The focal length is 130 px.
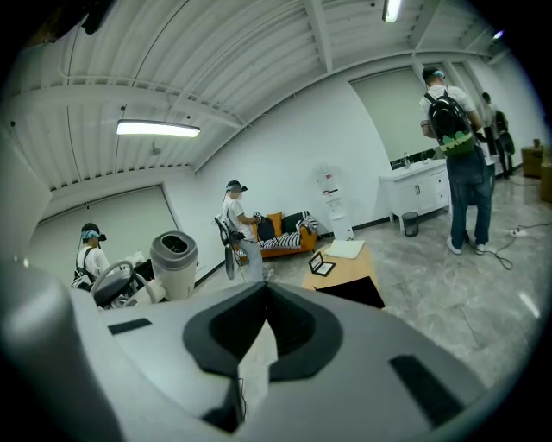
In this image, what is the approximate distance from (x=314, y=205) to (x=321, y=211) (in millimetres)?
178

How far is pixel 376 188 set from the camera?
1.740 metres

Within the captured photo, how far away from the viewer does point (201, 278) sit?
269.1 centimetres

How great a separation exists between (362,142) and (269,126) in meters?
1.644

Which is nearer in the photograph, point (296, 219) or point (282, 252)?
point (282, 252)

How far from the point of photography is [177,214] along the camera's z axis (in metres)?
2.606

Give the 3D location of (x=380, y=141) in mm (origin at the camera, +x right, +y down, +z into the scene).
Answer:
(1729, -1226, 1482)

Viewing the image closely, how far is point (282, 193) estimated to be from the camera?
246.1cm

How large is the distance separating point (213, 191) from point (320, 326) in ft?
11.656

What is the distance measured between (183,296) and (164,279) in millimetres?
42

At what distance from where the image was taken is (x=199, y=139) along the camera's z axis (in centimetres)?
222.2

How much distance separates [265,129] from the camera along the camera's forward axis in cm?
219.2

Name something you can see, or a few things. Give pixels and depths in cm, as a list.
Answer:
- hair dryer (174,259): 13.5 cm
- bag (356,292): 58.2 cm

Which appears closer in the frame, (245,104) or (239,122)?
(245,104)

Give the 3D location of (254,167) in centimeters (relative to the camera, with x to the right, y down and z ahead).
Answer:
(-32.1, -105.4, 253.4)

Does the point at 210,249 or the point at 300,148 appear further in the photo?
the point at 210,249

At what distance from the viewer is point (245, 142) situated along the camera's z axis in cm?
243.7

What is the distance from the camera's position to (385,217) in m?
1.790
